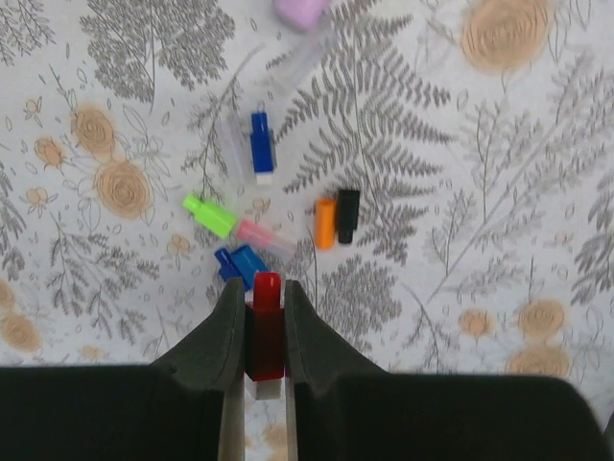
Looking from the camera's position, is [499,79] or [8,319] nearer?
[499,79]

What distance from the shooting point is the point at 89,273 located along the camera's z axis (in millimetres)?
298

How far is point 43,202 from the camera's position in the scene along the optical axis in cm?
27.7

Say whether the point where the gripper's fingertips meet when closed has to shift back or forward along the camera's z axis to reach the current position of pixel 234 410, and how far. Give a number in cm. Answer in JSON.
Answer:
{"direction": "back", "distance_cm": 7.1}

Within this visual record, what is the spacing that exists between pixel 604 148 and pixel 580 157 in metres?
0.011

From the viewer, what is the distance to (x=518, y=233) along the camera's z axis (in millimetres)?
251

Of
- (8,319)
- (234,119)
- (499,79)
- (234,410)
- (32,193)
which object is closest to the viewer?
(234,410)

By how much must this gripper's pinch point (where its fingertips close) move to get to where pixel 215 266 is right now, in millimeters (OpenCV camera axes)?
(-50, 5, 135)

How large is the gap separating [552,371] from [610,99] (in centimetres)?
17.5

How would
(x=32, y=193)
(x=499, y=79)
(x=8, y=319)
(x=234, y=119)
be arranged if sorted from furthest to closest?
(x=8, y=319), (x=32, y=193), (x=234, y=119), (x=499, y=79)

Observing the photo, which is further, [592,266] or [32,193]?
[32,193]

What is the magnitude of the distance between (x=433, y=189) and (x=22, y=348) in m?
0.359

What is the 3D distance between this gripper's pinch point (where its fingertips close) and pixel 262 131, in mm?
113

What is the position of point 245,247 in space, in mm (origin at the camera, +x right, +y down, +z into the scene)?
(-41, 11, 267)

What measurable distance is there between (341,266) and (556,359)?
0.513 ft

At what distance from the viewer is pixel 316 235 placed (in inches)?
10.26

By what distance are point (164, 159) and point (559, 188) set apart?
0.760 ft

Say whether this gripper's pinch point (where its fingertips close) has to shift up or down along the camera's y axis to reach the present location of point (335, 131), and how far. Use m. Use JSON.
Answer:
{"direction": "up", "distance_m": 0.077}

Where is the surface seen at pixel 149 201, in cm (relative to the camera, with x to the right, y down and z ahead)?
(-10.6, -2.0, 26.8)

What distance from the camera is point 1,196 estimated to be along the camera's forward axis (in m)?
0.279

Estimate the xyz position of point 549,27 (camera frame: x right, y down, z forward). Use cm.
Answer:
(11.6, -9.8, 20.7)

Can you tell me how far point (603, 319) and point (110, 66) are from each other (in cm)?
33.7

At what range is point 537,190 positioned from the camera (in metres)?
0.240

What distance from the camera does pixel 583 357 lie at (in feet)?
0.921

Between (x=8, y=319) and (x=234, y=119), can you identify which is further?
(x=8, y=319)

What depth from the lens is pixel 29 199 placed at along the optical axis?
278mm

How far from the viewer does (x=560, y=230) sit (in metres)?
0.248
